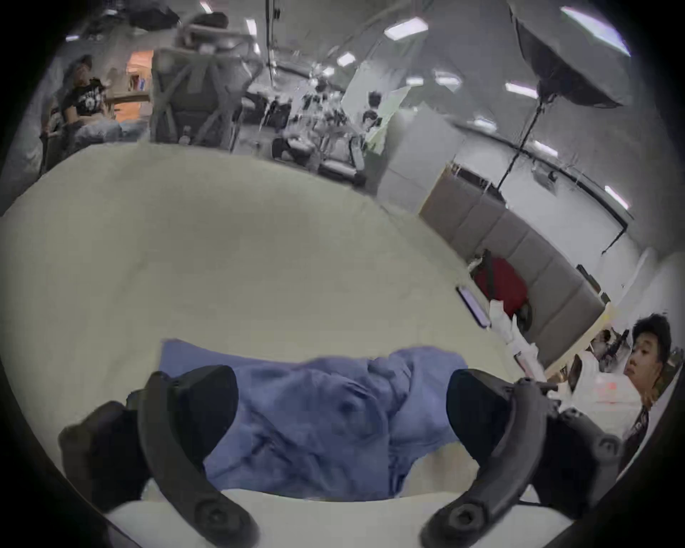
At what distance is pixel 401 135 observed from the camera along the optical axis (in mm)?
2530

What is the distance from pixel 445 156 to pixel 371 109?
1.411 metres

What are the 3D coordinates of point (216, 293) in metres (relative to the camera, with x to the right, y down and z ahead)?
(-0.159, 0.024, 0.224)

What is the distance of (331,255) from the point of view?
41.1 centimetres

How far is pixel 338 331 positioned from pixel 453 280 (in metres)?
0.534

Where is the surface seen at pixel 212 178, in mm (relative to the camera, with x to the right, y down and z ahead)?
(-367, -271, 452)

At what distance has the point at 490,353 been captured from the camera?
1.310 feet

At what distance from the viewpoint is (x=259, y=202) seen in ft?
1.480

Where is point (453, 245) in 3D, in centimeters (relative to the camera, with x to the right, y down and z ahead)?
(58.1, -15.2, 96.7)

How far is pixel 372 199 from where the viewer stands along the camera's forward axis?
0.990 meters

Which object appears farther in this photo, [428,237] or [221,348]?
[428,237]

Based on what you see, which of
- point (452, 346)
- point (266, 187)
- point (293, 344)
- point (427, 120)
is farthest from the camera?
point (427, 120)

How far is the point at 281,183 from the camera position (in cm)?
61.7

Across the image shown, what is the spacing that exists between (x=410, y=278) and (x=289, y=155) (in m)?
3.350

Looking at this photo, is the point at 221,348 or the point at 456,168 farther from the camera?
the point at 456,168

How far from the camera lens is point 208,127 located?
25.91 inches

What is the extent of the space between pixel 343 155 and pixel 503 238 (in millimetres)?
3127

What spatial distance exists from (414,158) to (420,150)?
167 mm

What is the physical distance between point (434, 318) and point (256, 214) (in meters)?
0.444

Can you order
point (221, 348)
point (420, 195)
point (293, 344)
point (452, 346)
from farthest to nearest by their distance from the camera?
point (420, 195) > point (452, 346) > point (293, 344) > point (221, 348)

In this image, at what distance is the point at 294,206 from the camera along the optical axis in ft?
1.700

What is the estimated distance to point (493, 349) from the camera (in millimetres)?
419

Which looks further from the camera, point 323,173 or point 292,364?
point 323,173
